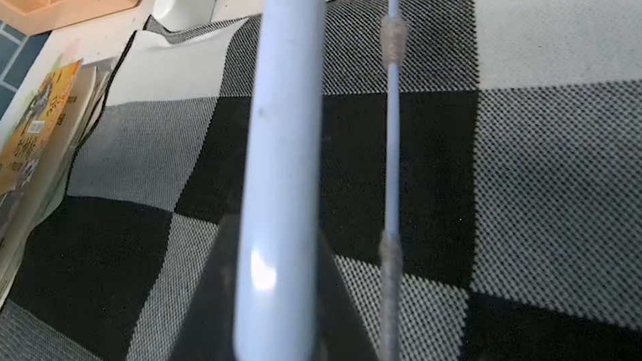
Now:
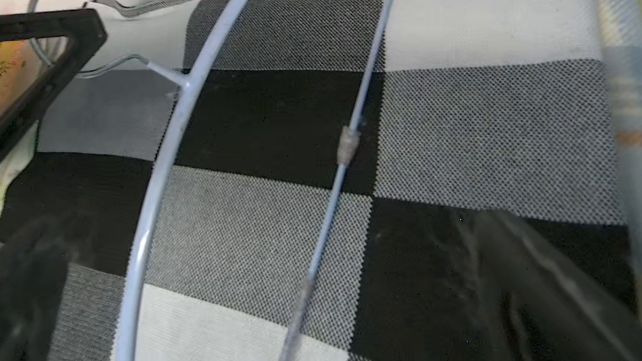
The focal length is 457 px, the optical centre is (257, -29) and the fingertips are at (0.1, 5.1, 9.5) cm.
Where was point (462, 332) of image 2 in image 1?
out of view
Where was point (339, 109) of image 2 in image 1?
[410, 146]
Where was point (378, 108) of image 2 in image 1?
[471, 144]
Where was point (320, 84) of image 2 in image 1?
[383, 112]
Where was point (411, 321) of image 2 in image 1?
out of view
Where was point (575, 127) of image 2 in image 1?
out of view
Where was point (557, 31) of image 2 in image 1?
out of view
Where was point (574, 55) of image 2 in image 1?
out of view
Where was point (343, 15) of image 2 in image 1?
[418, 18]
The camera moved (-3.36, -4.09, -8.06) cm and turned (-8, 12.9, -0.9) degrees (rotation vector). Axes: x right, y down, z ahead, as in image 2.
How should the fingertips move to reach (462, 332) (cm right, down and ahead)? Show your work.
Match in image 1: out of view, so can't triangulate
Depth by eye ≈ 22.1 cm
Right of the camera ≈ 9.9 cm
Down from the camera ≈ 16.3 cm
From the fingertips = (right, down, depth) - fingertips = (9.9, 16.3, 22.1) - (0.1, 5.1, 9.5) = (9.8, 11.2, 12.6) cm
Between the fingers? no
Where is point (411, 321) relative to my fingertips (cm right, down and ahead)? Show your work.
Match in image 1: out of view, so can't triangulate
Depth by eye ≈ 23.2 cm
Right of the camera ≈ 7.8 cm
Down from the camera ≈ 16.6 cm
From the fingertips = (right, down, depth) - fingertips = (7.8, 16.6, 23.2) - (0.1, 5.1, 9.5) = (7.7, 11.5, 13.7) cm
Between the fingers? no
